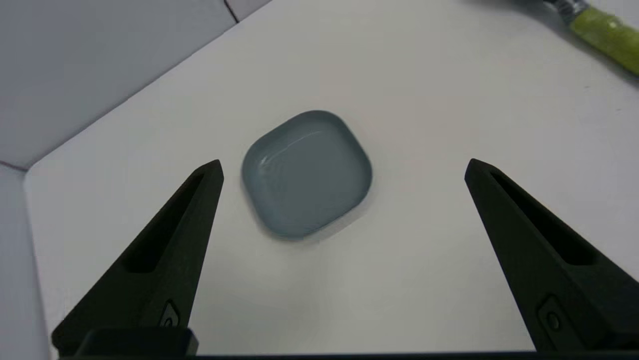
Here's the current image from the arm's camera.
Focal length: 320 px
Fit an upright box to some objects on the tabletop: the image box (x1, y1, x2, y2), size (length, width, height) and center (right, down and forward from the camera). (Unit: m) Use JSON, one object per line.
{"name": "gray square plate", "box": [242, 110, 372, 238], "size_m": [0.136, 0.129, 0.016], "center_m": [-0.017, -0.009, 0.371]}

